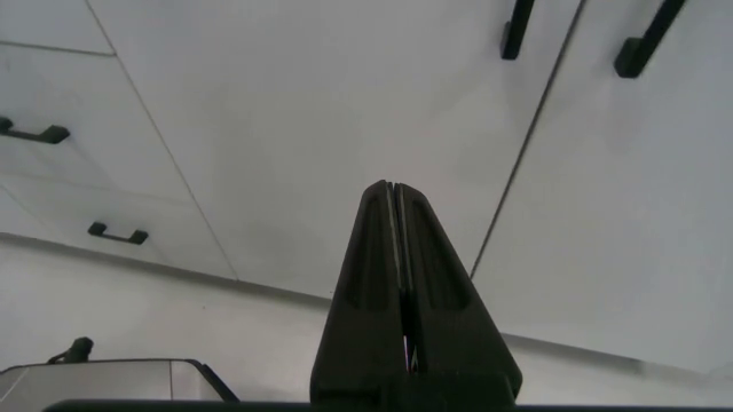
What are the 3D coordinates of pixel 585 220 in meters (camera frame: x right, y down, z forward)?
(0.251, 0.014, 0.423)

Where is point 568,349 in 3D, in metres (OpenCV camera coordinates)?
(0.400, 0.281, 0.731)

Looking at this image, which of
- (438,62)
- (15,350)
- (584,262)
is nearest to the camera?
(438,62)

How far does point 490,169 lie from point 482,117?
0.224ft

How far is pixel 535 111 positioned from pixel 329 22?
19.5 centimetres

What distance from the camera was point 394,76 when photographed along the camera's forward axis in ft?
1.074

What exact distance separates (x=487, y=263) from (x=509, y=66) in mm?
298

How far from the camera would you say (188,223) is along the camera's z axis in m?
0.583

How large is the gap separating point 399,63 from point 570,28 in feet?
0.433

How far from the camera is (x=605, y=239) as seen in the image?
44.2cm

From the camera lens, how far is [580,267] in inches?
19.39

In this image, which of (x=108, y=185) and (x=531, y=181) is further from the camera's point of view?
(x=108, y=185)

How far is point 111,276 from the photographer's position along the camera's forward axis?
2.658ft

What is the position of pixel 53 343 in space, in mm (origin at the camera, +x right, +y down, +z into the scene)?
(-614, 267, 723)

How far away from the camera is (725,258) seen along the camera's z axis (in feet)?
1.419

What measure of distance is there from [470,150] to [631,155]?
14.7cm

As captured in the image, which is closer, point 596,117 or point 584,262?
point 596,117

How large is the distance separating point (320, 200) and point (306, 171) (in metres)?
0.052

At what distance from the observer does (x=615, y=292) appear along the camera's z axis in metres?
0.523

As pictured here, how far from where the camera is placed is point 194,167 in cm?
47.2

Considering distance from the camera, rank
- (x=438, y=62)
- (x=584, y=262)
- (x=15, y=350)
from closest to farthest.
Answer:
(x=438, y=62) → (x=584, y=262) → (x=15, y=350)

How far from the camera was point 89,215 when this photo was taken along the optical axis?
2.073ft

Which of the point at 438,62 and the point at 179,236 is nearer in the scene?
the point at 438,62
